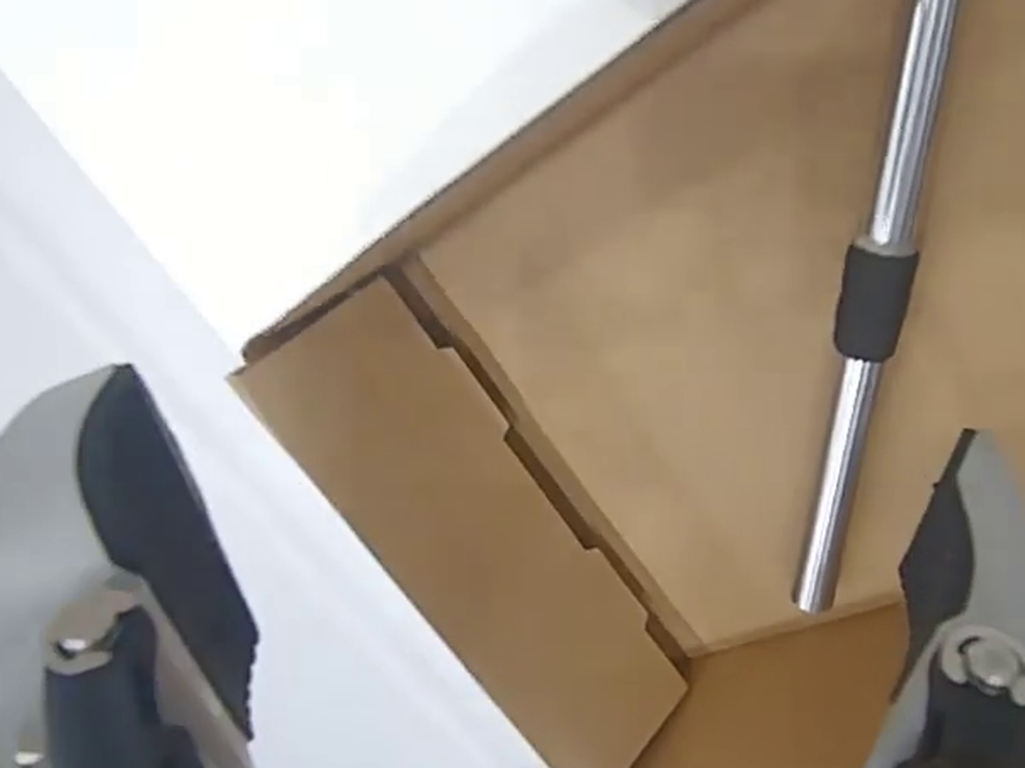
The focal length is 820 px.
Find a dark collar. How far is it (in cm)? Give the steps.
Pixel: (886, 252)
Edge pixels: (864, 358), (883, 247)
Size in pixels = sqrt((883 - 864)^2 + (358 - 247)^2) = 113 px
Physical size ≈ 3.1 cm
Depth = focal length * physical size / size in pixels = 820 * 3.1 / 113 = 22.5 cm
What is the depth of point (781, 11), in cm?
19.9
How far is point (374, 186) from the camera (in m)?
0.277
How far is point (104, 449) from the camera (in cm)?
10.1
